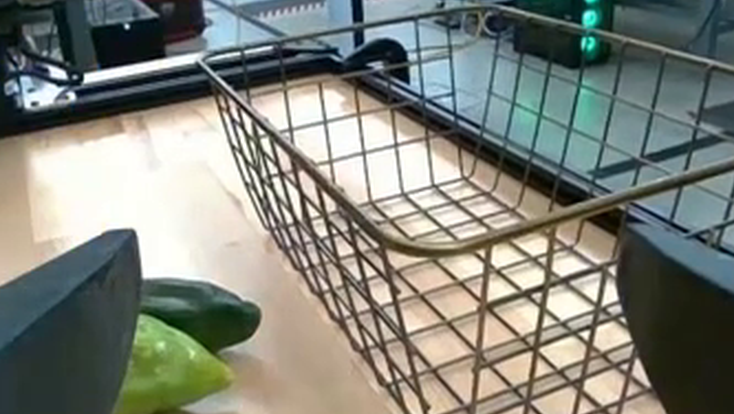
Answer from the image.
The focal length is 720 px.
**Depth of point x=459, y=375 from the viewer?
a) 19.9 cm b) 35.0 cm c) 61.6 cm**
b

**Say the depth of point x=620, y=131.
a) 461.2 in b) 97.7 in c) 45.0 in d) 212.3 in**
b

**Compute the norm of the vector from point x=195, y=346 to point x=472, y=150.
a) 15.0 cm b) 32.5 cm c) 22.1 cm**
b

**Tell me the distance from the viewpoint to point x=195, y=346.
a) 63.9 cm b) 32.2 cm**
b

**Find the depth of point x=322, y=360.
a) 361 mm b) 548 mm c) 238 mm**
a

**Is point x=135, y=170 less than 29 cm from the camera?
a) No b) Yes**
a

